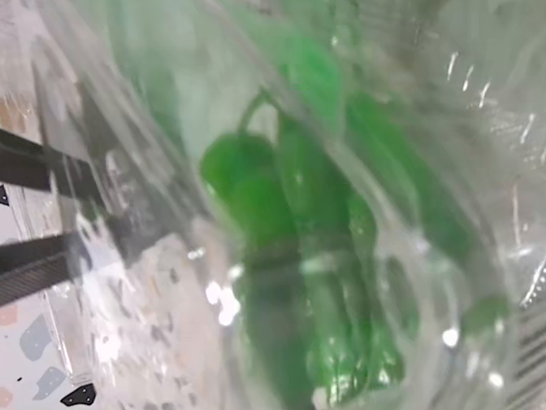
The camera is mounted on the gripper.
### Where along the depth axis is pixel column 71, row 371, counting from the camera?
A) 786 mm B) 1588 mm
A

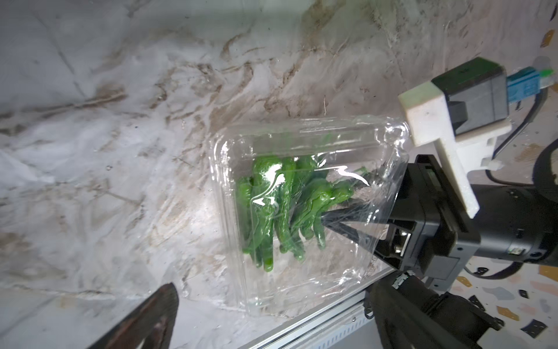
### Where along the depth axis is pixel column 245, row 12, counting from the camera?
A) 105 mm B) 156 mm C) 233 mm D) 347 mm
B

